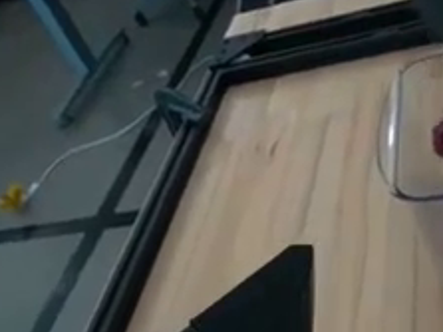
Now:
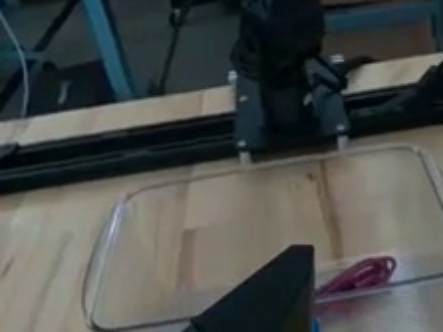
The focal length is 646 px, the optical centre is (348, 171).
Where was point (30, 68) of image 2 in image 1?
out of view
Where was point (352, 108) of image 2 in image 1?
out of view
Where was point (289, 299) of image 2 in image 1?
on the gripper
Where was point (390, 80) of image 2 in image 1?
out of view
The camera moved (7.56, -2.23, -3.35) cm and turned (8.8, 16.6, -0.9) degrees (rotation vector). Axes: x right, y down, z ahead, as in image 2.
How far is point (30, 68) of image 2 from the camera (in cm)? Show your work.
Match in image 1: out of view, so can't triangulate
Depth by eye ≈ 312.6 cm
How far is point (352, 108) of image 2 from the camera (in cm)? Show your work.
Match in image 1: out of view, so can't triangulate
Depth by eye ≈ 75.5 cm
